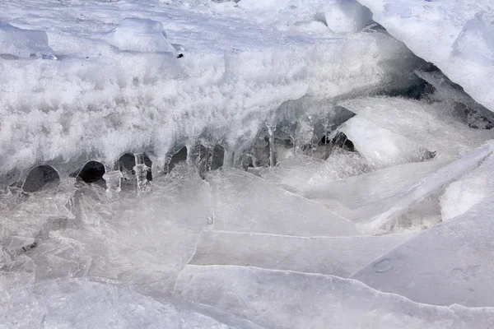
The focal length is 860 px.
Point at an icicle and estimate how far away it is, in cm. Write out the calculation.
Pixel: (271, 143)
Opposite edges: (271, 124), (272, 167)
Span in pixels = sqrt((272 - 271)^2 + (167 - 124)^2) = 43 px
Real span: about 11.5 cm
Depth = focal length * real span / span in pixels = 860 * 11.5 / 43 = 230.0 cm
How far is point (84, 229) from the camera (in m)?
1.985
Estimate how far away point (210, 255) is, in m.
1.864
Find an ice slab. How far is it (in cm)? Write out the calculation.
Pixel: (294, 251)
Opposite edges: (197, 251), (412, 236)
Span in pixels = sqrt((412 - 197)^2 + (251 - 236)^2) = 216 px
Real span: about 47.2 cm
Depth = focal length * real span / span in pixels = 860 * 47.2 / 216 = 187.9 cm
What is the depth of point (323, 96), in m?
2.373
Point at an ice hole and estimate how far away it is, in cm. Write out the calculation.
Pixel: (41, 178)
Opposite edges: (22, 186), (58, 173)
Span in pixels = sqrt((58 - 22)^2 + (186 - 173)^2) = 38 px
Real span: about 9.5 cm
Depth = focal length * real span / span in pixels = 860 * 9.5 / 38 = 215.0 cm
